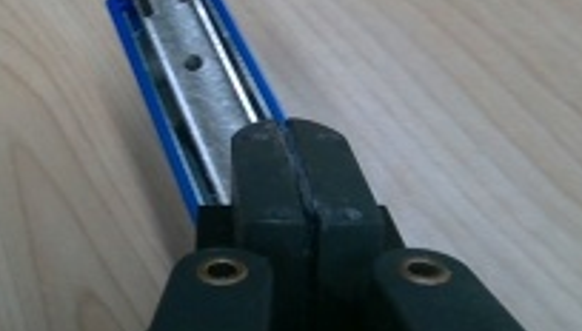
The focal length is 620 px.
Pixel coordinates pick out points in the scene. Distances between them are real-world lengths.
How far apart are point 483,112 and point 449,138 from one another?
0.039ft

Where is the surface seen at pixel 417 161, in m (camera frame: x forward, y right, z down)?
(0.158, 0.031, -0.001)

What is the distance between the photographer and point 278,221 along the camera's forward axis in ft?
0.261

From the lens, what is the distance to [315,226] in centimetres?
8.1

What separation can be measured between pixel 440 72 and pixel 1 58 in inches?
5.08

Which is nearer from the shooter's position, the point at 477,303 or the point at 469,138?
the point at 477,303

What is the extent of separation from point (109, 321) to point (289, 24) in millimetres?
97

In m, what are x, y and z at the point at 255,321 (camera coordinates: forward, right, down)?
(0.064, -0.004, 0.016)

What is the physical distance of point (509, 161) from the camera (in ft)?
0.513

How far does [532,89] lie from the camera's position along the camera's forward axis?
6.54 inches

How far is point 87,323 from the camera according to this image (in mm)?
141

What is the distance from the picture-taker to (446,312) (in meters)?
0.067

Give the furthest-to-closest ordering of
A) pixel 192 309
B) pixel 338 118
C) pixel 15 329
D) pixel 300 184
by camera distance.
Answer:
1. pixel 338 118
2. pixel 15 329
3. pixel 300 184
4. pixel 192 309

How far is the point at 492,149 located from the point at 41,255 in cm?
11.4

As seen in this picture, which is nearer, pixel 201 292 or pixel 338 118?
pixel 201 292

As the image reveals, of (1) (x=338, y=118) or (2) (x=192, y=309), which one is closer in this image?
(2) (x=192, y=309)

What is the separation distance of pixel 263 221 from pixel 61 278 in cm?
8.7

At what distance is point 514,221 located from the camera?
0.488ft

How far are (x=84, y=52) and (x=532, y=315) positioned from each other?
13.8 cm

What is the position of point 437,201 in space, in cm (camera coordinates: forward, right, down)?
(15.2, 3.5, 0.8)

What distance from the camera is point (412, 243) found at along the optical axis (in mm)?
147

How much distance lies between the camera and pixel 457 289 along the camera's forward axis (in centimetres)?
7.1

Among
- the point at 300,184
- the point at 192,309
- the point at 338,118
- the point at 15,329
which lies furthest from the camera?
the point at 338,118
